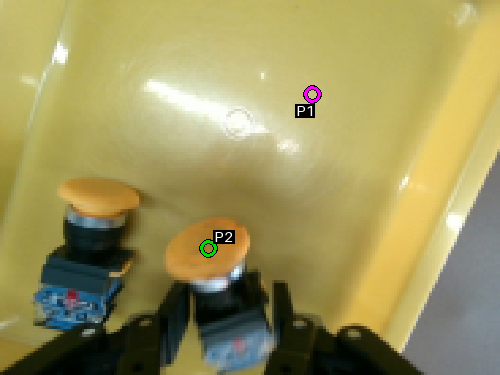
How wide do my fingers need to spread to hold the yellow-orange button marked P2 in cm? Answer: Approximately 4 cm.
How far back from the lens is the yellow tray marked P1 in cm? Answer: Looks like 17 cm.
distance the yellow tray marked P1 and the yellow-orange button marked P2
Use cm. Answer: Around 11 cm.
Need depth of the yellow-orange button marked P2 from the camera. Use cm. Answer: Approximately 14 cm.
